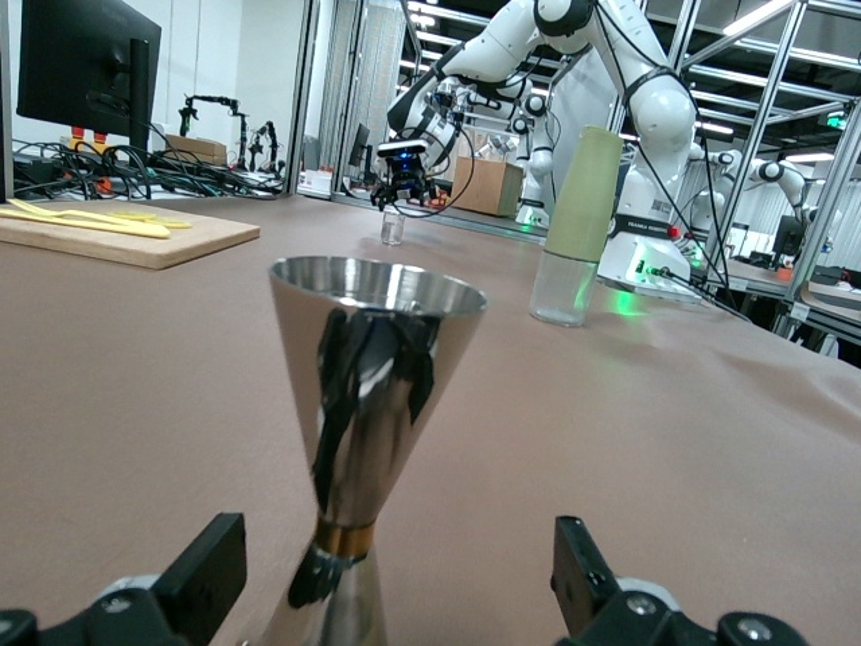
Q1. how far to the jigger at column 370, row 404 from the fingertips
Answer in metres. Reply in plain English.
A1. Straight-line range from the fingertips to the jigger at column 370, row 404: 0.079 metres.

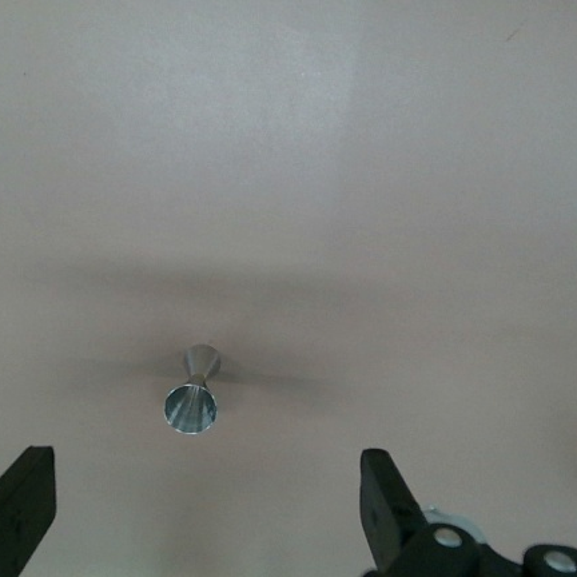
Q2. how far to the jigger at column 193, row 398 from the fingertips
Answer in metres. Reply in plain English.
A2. Straight-line range from the fingertips to the jigger at column 193, row 398: 0.304 metres.

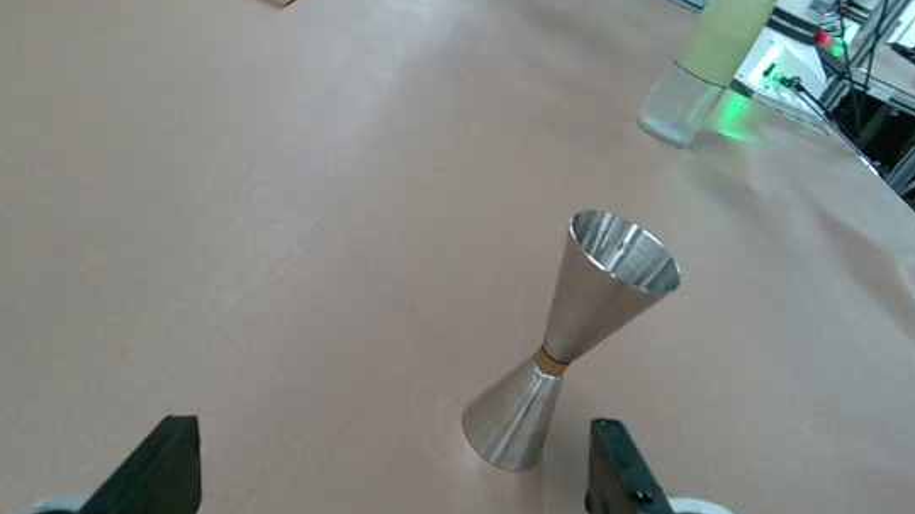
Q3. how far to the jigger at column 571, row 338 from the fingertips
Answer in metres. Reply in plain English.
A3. Straight-line range from the fingertips to the jigger at column 571, row 338: 0.117 metres.

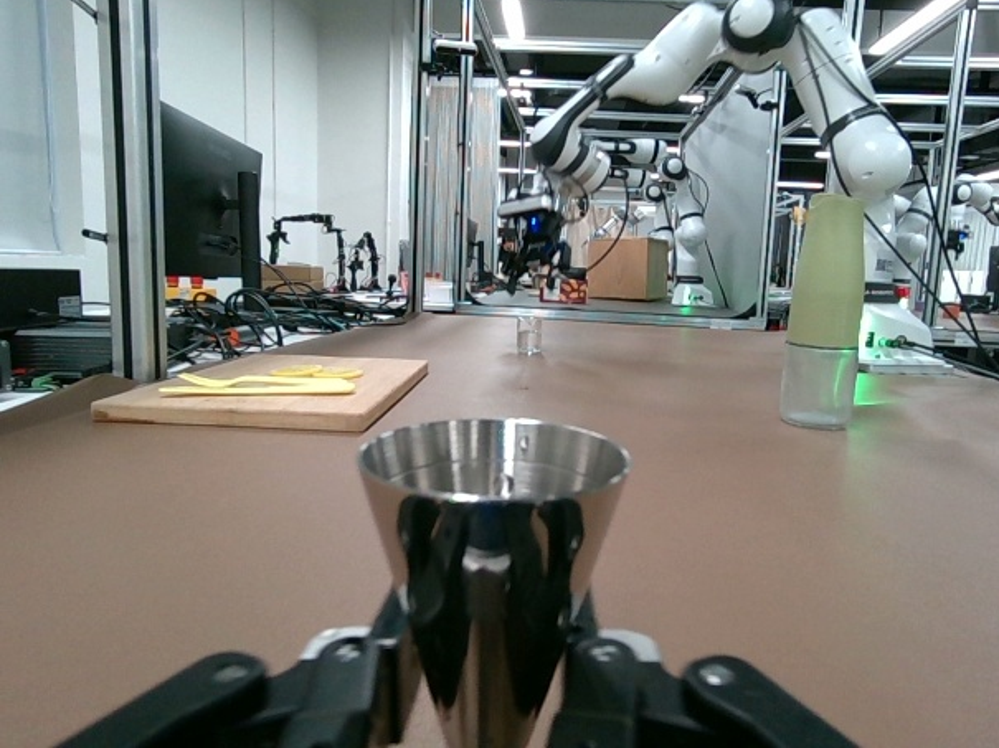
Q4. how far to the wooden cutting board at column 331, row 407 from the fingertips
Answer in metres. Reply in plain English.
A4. Straight-line range from the fingertips to the wooden cutting board at column 331, row 407: 0.444 metres.

